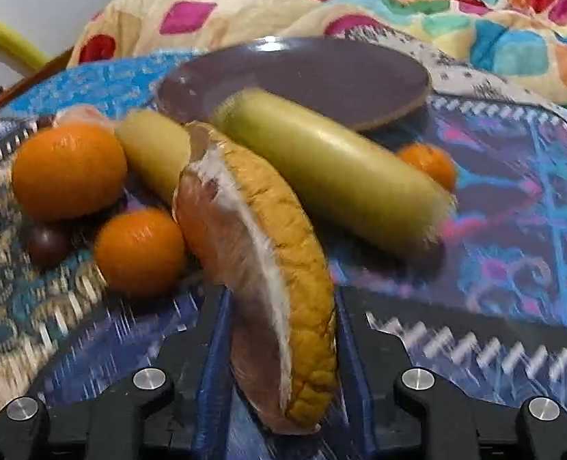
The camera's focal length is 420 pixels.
(1) Can you see whether the spot at <398, 381> or the spot at <305, 307> is farther from the camera?
Solution: the spot at <305, 307>
(2) Can you see whether the spot at <66, 145> or the spot at <424, 74> is farther from the camera?
Solution: the spot at <424, 74>
(3) Can you see whether the spot at <160, 127> or the spot at <335, 459> is farther from the camera?
Solution: the spot at <160, 127>
(4) Taking 1.7 inches as the threshold, is the spot at <270, 299> beyond it from the camera? Return a boolean.
Solution: true
